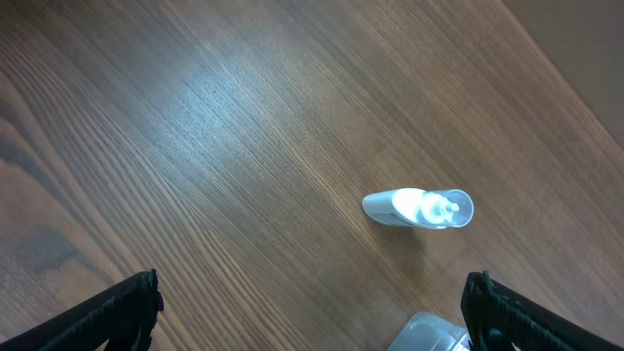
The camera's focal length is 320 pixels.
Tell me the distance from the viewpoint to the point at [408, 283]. 37.3 centimetres.
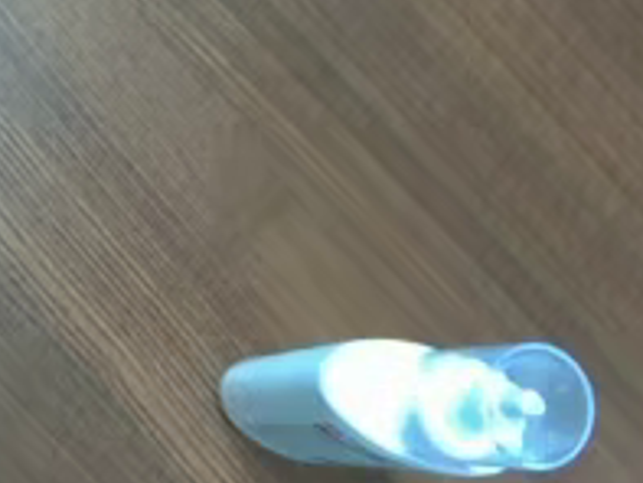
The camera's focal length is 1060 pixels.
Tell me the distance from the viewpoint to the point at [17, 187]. 36.1 centimetres.
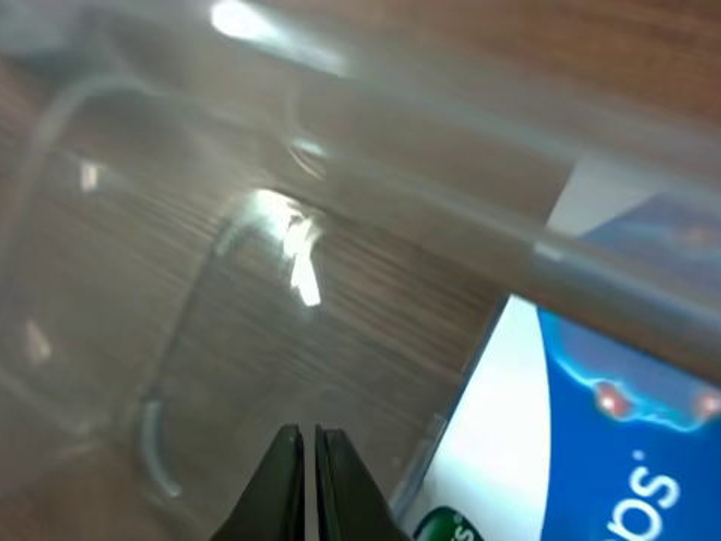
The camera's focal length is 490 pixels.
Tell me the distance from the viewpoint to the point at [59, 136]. 17.8 centimetres.
